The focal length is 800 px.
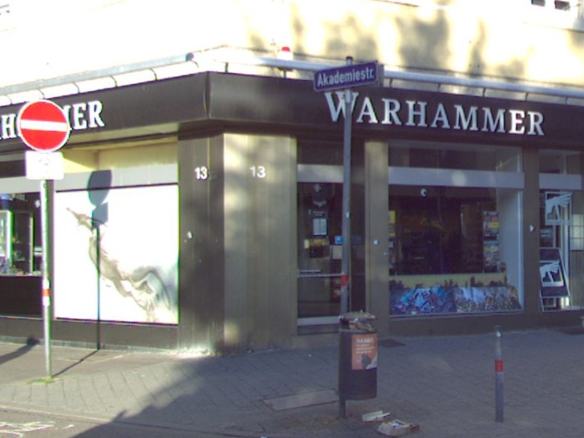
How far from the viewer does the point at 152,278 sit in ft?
39.2

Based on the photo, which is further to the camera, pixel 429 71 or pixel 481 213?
pixel 481 213

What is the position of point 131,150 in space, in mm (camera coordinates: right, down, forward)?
(-2444, -1060, 13440)

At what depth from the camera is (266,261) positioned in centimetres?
1118

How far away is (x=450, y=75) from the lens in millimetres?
12092

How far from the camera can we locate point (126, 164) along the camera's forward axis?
44.2ft

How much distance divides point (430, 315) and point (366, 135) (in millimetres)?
2810

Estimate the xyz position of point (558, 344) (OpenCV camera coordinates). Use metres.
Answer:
(3.90, 1.81, 11.28)

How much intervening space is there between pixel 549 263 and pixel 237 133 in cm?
568

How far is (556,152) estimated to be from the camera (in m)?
12.7

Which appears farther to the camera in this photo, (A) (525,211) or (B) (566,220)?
(B) (566,220)

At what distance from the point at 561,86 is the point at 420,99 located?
2.98 metres

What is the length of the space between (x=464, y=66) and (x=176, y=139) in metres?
4.45

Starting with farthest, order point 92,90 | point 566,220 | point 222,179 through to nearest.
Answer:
point 566,220
point 92,90
point 222,179

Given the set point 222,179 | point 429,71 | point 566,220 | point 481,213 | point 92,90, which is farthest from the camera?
point 481,213

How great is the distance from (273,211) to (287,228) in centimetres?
30

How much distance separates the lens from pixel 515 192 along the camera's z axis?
12438 mm

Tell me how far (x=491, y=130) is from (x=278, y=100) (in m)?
3.24

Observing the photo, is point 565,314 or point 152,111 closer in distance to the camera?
point 152,111

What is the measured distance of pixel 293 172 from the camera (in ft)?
37.3

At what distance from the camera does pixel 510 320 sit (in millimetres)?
12241

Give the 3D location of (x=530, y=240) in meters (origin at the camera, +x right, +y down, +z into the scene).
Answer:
(3.82, 0.33, 12.44)

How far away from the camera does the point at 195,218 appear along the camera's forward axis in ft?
37.6
